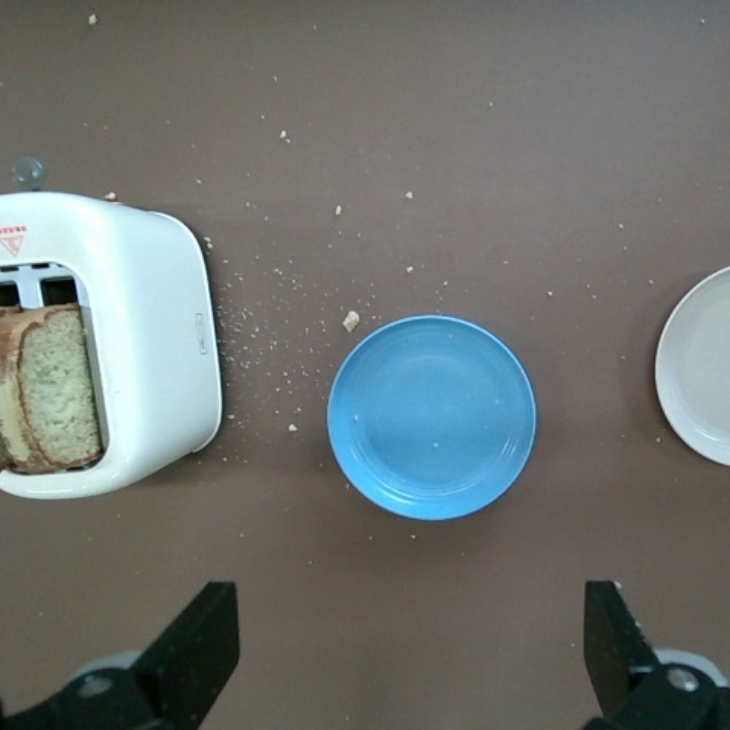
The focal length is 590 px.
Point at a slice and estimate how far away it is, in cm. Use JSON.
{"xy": [41, 391], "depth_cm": 37.6}
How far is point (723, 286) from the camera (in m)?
0.559
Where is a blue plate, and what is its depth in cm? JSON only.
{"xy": [431, 409], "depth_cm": 57.8}
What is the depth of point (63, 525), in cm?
59.7
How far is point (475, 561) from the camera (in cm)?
60.4
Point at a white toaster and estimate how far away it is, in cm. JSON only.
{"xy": [35, 250], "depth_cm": 40.6}
